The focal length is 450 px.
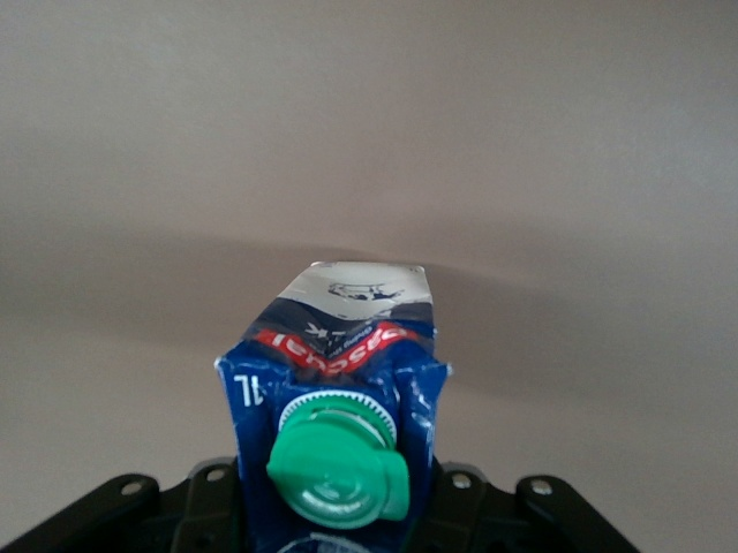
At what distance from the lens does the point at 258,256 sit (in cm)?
34.2

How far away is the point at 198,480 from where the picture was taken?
0.11 m

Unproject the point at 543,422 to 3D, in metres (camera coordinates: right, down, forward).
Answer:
(0.149, 0.125, 0.385)

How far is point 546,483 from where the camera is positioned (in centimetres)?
11.1

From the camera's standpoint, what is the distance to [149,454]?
0.39 m

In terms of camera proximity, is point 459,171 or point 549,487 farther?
point 459,171

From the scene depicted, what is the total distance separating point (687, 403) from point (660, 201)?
182mm

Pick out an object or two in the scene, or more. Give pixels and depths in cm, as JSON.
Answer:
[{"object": "milk", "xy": [341, 369], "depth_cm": 12.0}]

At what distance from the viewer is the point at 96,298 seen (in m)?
0.35

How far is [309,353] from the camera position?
12.6 centimetres

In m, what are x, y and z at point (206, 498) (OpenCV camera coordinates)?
(-0.040, 0.053, 0.107)

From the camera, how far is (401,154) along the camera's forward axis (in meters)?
0.32

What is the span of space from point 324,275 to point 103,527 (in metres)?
0.17

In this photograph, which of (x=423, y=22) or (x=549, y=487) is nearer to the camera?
(x=549, y=487)

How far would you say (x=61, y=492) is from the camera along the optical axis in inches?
15.93

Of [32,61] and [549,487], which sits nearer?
[549,487]

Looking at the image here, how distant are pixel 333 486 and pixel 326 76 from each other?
279mm

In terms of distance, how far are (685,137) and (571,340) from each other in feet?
0.56
